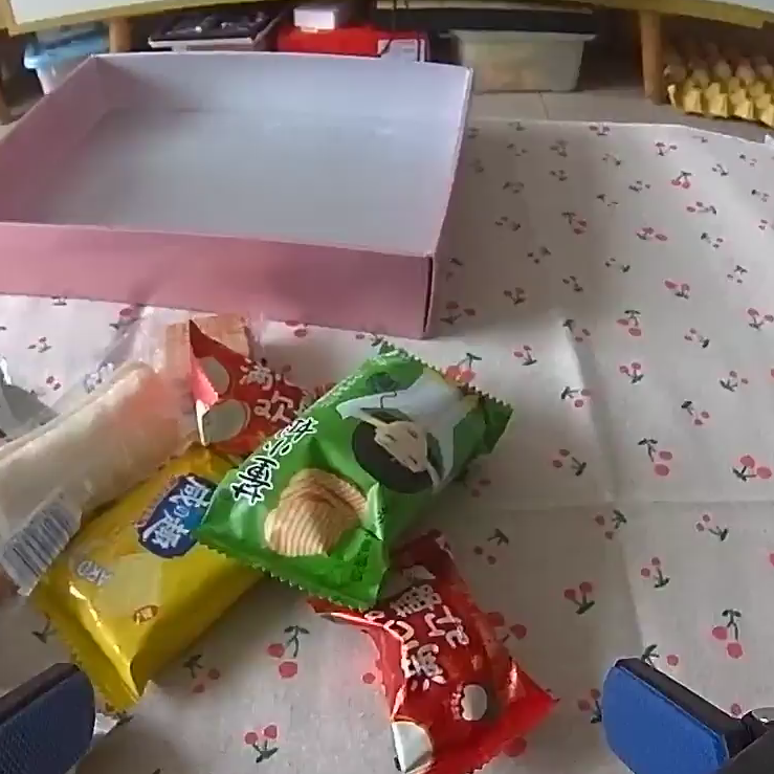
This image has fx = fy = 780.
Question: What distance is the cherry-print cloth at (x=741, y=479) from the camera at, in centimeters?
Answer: Maybe 28.4 centimeters.

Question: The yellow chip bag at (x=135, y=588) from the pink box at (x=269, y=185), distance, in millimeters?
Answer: Around 260 millimeters.

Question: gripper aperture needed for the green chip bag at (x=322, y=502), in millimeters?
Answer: The green chip bag at (x=322, y=502): about 48 millimeters.

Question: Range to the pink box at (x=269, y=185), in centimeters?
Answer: About 41.1 centimeters from the camera.

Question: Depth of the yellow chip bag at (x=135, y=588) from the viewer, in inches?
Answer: It's roughly 9.6 inches from the lens.

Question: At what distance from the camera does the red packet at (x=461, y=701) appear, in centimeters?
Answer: Its depth is about 21.7 centimeters.

